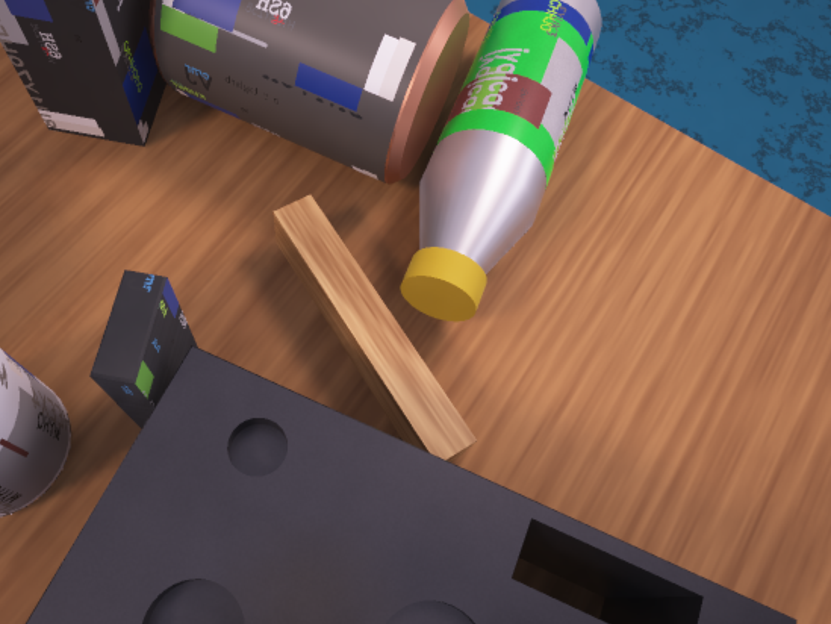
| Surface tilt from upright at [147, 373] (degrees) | 0 |
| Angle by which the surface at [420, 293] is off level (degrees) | 90 |
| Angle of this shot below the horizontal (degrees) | 63 |
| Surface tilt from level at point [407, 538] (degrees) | 0 |
